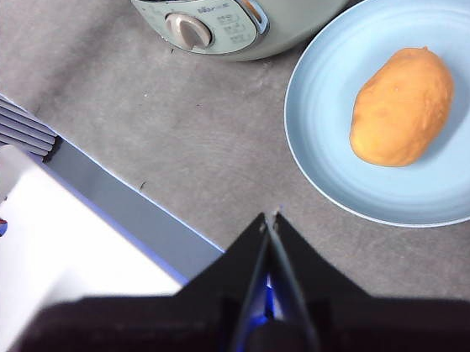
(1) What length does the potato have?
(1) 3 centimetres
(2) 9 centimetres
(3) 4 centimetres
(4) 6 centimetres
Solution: (2)
